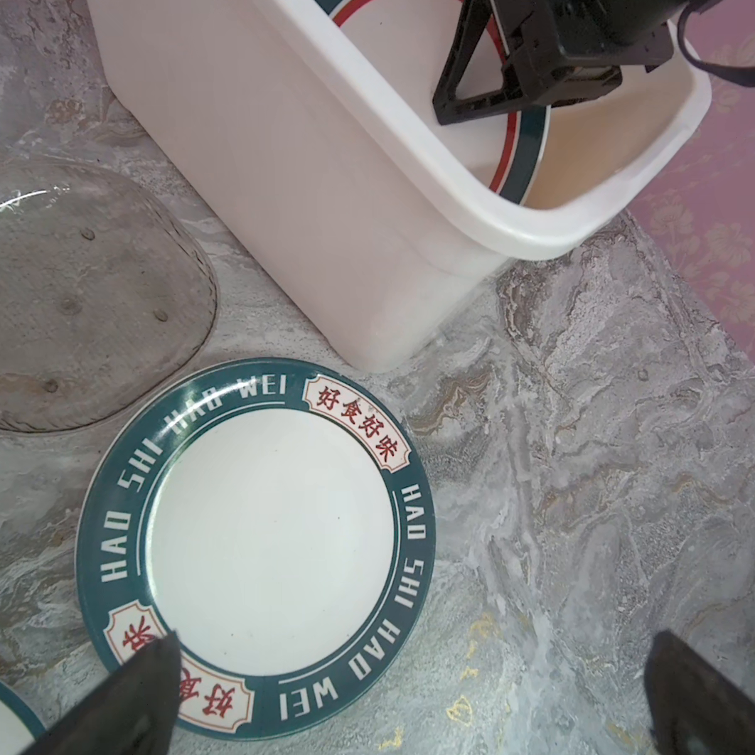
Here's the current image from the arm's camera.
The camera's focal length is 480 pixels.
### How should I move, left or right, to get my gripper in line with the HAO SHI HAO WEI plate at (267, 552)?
left

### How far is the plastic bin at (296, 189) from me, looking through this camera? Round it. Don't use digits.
twenty-four centimetres

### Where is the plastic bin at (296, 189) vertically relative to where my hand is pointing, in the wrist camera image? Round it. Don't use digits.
up by six centimetres

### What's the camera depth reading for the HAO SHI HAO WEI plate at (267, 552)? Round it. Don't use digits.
twenty-six centimetres

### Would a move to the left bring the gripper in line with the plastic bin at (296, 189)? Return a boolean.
true

